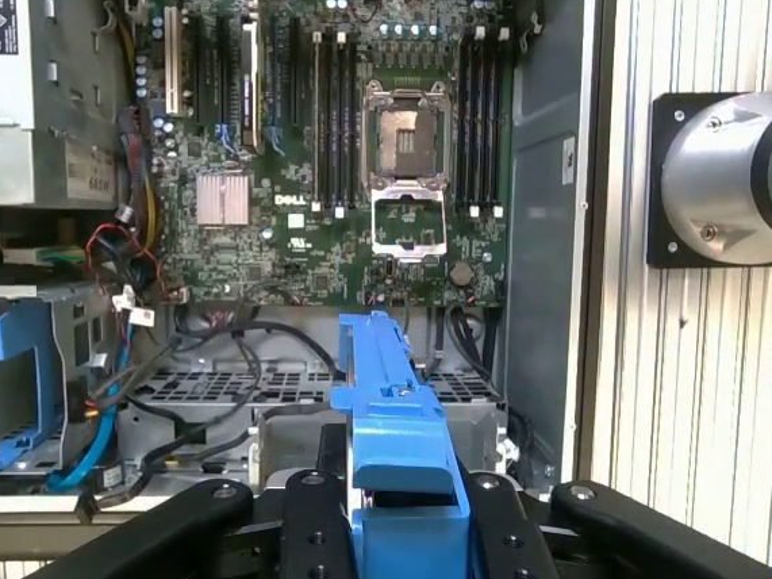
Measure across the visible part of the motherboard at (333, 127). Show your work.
True size ~ 30.9 cm
Edges: (151, 124), (509, 131)
Apparent size = sqrt((509 - 151)**2 + (131 - 124)**2) = 358 px
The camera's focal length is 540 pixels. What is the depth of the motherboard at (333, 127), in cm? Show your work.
Depth = focal length * true size / apparent size = 540 * 30.9 / 358 = 46.6 cm
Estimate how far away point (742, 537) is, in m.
0.54
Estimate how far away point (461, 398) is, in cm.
42.6
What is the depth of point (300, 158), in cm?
46.7
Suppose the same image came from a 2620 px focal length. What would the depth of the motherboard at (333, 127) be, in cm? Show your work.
Depth = focal length * true size / apparent size = 2620 * 30.9 / 358 = 226.1 cm
